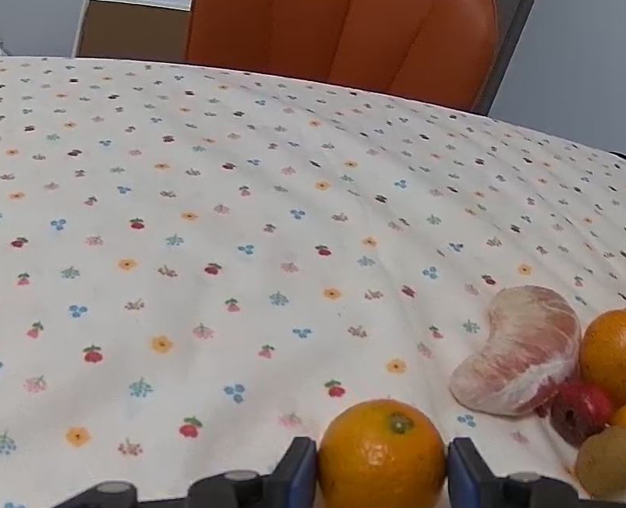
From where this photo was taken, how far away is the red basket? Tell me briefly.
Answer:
There isn't a red basket in this view.
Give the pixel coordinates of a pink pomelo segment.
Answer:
(516, 355)
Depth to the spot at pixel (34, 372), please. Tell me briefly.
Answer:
Looks like 18.3 centimeters.
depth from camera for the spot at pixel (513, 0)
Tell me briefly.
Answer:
Roughly 175.9 centimeters from the viewpoint.
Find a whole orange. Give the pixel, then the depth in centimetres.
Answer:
(381, 463), 14.0 centimeters
